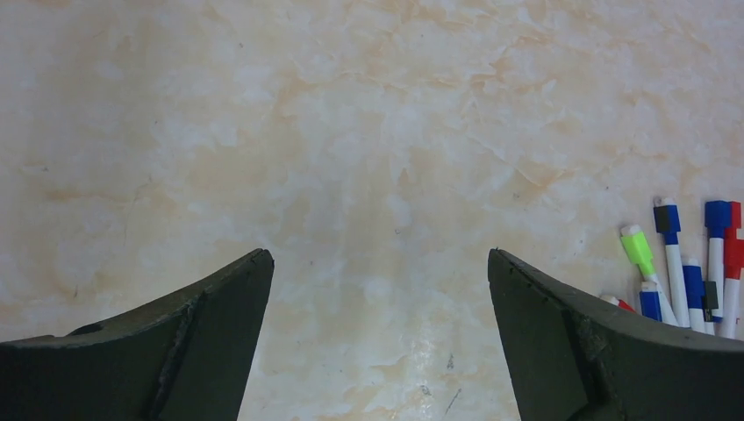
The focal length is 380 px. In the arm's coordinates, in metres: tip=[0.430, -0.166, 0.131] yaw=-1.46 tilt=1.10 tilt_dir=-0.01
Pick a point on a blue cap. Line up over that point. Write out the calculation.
Blue cap: pixel (717, 206)
Going straight down, the gripper lands at: (342, 274)
Offset right in the picture ≈ 0.326 m
Offset up in the picture ≈ 0.061 m
Picture right, in the arm's axes = (cos(yaw), sin(yaw)) = (cos(-1.46), sin(-1.46)) = (0.111, -0.994)
Picture up, in the arm's axes = (-sin(yaw), cos(yaw)) = (0.994, 0.111)
Move = offset right · picture right + offset up · picture up = 0.326 · (0.111, -0.994) + 0.061 · (0.994, 0.111) = (0.097, -0.317) m
New position = tip + move = (0.430, -0.166) + (0.097, -0.317) = (0.527, -0.483) m
Distance to move = √(0.097² + (-0.317)²) = 0.332 m
Already lined up (within 0.02 m)? 0.332 ≥ 0.02, so no
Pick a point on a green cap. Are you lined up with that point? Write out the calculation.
Green cap: pixel (633, 239)
Going straight down, the gripper lands at: (342, 274)
Offset right in the picture ≈ 0.232 m
Offset up in the picture ≈ 0.031 m
Picture right, in the arm's axes = (cos(yaw), sin(yaw)) = (cos(-1.46), sin(-1.46)) = (0.111, -0.994)
Picture up, in the arm's axes = (-sin(yaw), cos(yaw)) = (0.994, 0.111)
Move = offset right · picture right + offset up · picture up = 0.232 · (0.111, -0.994) + 0.031 · (0.994, 0.111) = (0.057, -0.227) m
New position = tip + move = (0.430, -0.166) + (0.057, -0.227) = (0.487, -0.393) m
Distance to move = √(0.057² + (-0.227)²) = 0.234 m
Lined up (within 0.02 m)? 0.234 ≥ 0.02, so no
